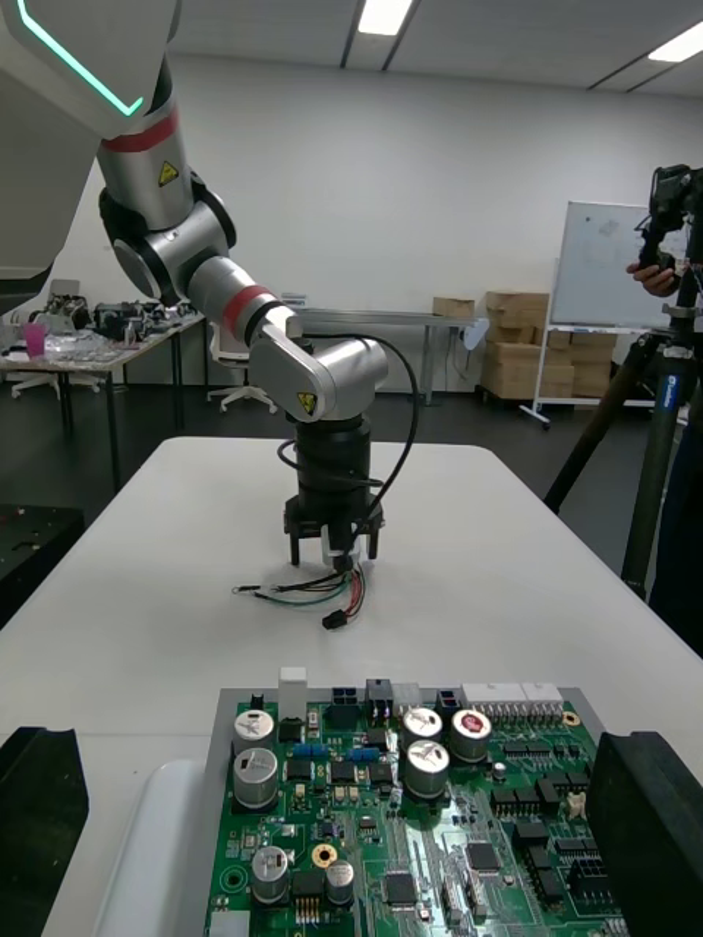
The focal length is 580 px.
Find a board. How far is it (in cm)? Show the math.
Pixel: (592, 278)
Endpoints: (608, 326), (613, 206)
Size in pixels = √((613 − 608)² + (326 − 206)²) = 120 px
Real size ≈ 92.7 cm
Depth = focal length × real size / size in pixels = 580 × 92.7 / 120 = 448.1 cm
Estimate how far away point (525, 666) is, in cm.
55.2
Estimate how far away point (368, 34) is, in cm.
426.2
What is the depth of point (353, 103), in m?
4.805
